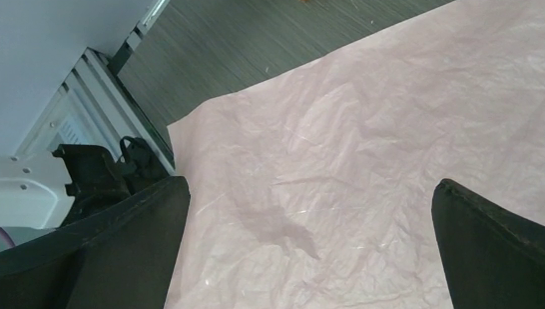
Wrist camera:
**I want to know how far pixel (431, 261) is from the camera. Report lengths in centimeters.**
38.6 centimeters

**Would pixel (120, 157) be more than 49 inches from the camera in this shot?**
no

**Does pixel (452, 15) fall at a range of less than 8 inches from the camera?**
no

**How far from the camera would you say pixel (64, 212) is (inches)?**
17.3 inches

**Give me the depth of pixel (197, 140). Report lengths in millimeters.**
551 millimeters

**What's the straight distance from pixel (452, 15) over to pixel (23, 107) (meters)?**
0.671 meters

